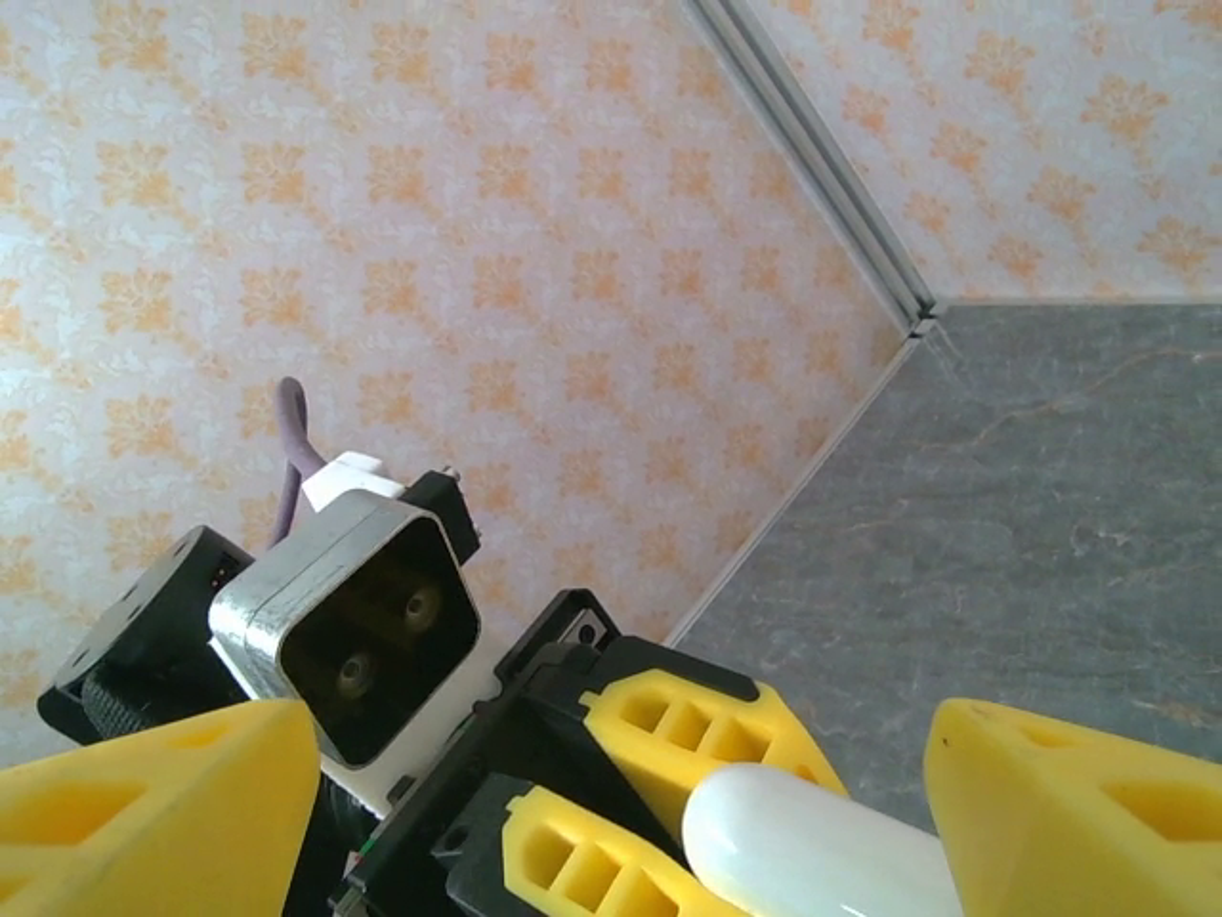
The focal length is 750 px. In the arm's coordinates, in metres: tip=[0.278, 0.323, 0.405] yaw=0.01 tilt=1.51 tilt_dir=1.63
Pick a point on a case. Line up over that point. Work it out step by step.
Case: at (821, 851)
Spot straight below the gripper: (822, 896)
Offset right in the image: about 0.002 m
Offset up in the image: about 0.006 m
Image right, in the arm's axes = (cos(yaw), sin(yaw)) = (cos(0.01), sin(0.01)) = (1.000, 0.010)
Image up, in the arm's axes = (-sin(yaw), cos(yaw)) = (-0.010, 1.000)
Move = offset right * image right + offset up * image up = 0.002 * (1.000, 0.010) + 0.006 * (-0.010, 1.000) = (0.002, 0.006) m
Target = tip + move = (0.278, 0.323) + (0.002, 0.006) = (0.280, 0.329) m
Length of the move = sqrt(0.002^2 + 0.006^2) = 0.006 m
Lined up before the move (within 0.02 m)? 0.006 < 0.02, so yes
